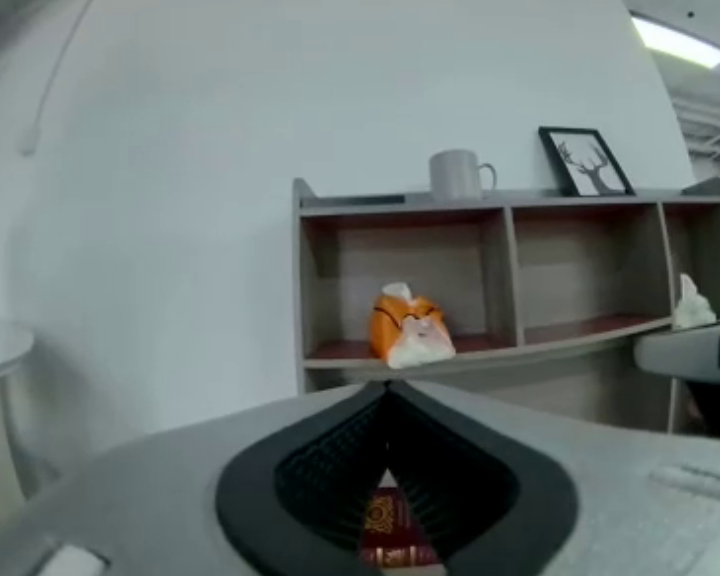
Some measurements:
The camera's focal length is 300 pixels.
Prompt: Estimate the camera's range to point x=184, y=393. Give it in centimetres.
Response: Roughly 57.6 cm.

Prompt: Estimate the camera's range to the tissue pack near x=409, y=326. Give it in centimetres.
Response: Roughly 37.5 cm.

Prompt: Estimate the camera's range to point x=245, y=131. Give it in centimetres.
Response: Roughly 56.9 cm.

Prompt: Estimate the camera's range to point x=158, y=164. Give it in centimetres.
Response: Roughly 59.0 cm.

